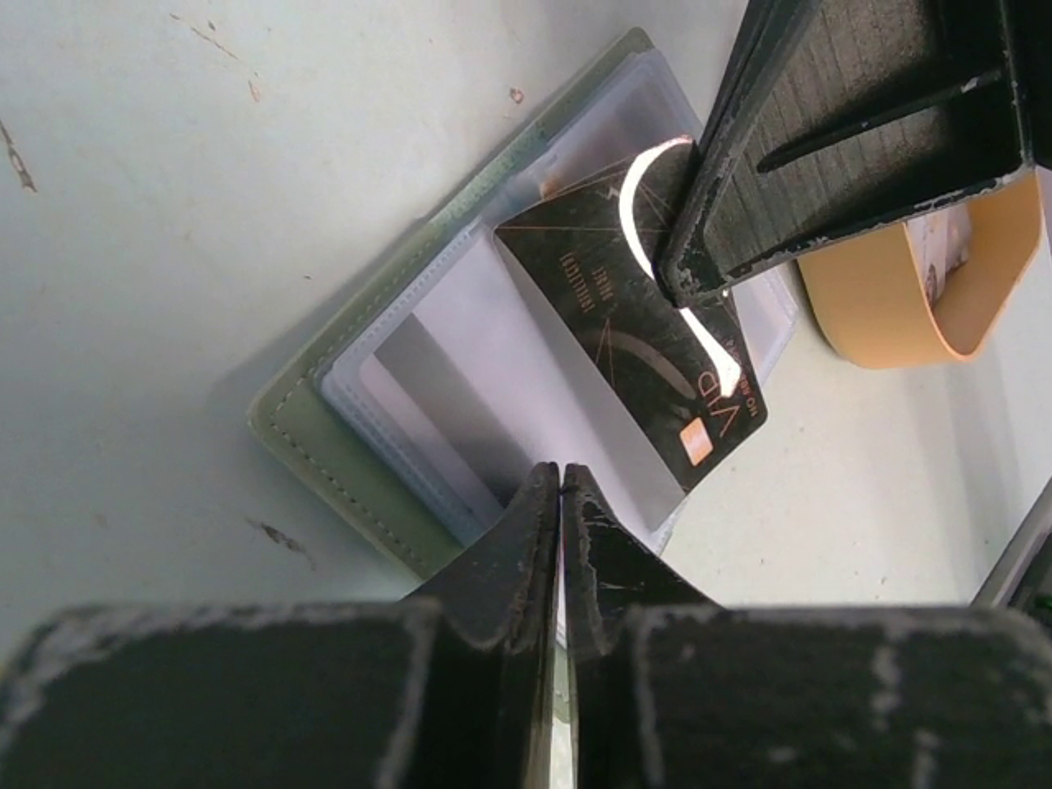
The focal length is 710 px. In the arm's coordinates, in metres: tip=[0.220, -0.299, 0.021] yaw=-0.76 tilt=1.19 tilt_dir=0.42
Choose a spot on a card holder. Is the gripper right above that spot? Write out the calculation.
Card holder: at (327, 461)
Going straight down, the gripper lands at: (510, 483)
Error right in the picture ≈ -0.044 m
Error up in the picture ≈ 0.003 m
Picture right, in the arm's axes = (cos(yaw), sin(yaw)) = (cos(-0.76), sin(-0.76)) = (0.725, -0.689)
Picture up, in the arm's axes = (-sin(yaw), cos(yaw)) = (0.689, 0.725)
Move = error right × picture right + error up × picture up = -0.044 × (0.725, -0.689) + 0.003 × (0.689, 0.725) = (-0.030, 0.032) m
New position = tip + move = (0.220, -0.299) + (-0.030, 0.032) = (0.190, -0.267) m
Length of the move = √((-0.030)² + 0.032²) = 0.044 m
Lined up (within 0.02 m)? 0.044 ≥ 0.02, so no
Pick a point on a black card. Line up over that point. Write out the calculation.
Black card: at (640, 354)
Going straight down, the gripper lands at: (510, 483)
Error right in the picture ≈ 0.029 m
Error up in the picture ≈ 0.032 m
Picture right, in the arm's axes = (cos(yaw), sin(yaw)) = (cos(-0.76), sin(-0.76)) = (0.725, -0.689)
Picture up, in the arm's axes = (-sin(yaw), cos(yaw)) = (0.689, 0.725)
Move = error right × picture right + error up × picture up = 0.029 × (0.725, -0.689) + 0.032 × (0.689, 0.725) = (0.043, 0.003) m
New position = tip + move = (0.220, -0.299) + (0.043, 0.003) = (0.263, -0.296) m
Length of the move = √(0.043² + 0.003²) = 0.043 m
Lined up before the move (within 0.02 m)? 0.043 ≥ 0.02, so no
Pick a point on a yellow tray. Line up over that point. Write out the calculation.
Yellow tray: at (886, 313)
Going straight down, the gripper lands at: (510, 483)
Error right in the picture ≈ 0.134 m
Error up in the picture ≈ 0.059 m
Picture right, in the arm's axes = (cos(yaw), sin(yaw)) = (cos(-0.76), sin(-0.76)) = (0.725, -0.689)
Picture up, in the arm's axes = (-sin(yaw), cos(yaw)) = (0.689, 0.725)
Move = error right × picture right + error up × picture up = 0.134 × (0.725, -0.689) + 0.059 × (0.689, 0.725) = (0.138, -0.050) m
New position = tip + move = (0.220, -0.299) + (0.138, -0.050) = (0.358, -0.349) m
Length of the move = √(0.138² + (-0.050)²) = 0.147 m
Lined up before the move (within 0.02 m)? 0.147 ≥ 0.02, so no
